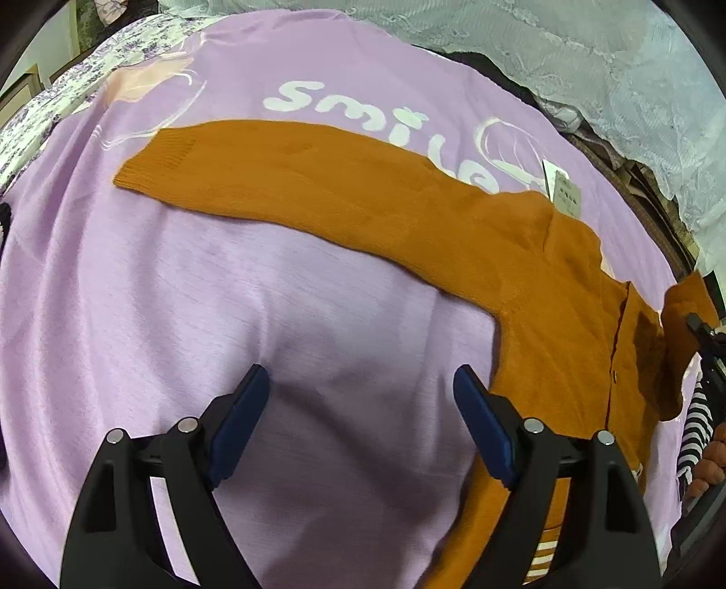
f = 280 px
farther from camera: the spot at pixel column 328, row 322 or the spot at pixel column 277, row 163? Answer in JSON. -> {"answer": "spot at pixel column 277, row 163"}
Please compare the spot at pixel column 395, row 487 and the spot at pixel column 585, row 346 and say which is nearer to the camera. Answer in JSON. -> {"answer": "spot at pixel column 395, row 487"}
which is deeper the spot at pixel column 534, row 210 or the spot at pixel column 479, row 315
Answer in JSON. -> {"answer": "spot at pixel column 534, row 210"}
The spot at pixel column 479, row 315 is how far from the spot at pixel column 327, row 96 (cm)? Answer in JSON. -> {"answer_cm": 23.6}
In this picture, how far from the camera is the spot at pixel column 327, row 96 (cm)? Answer in JSON. -> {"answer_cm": 21.5}
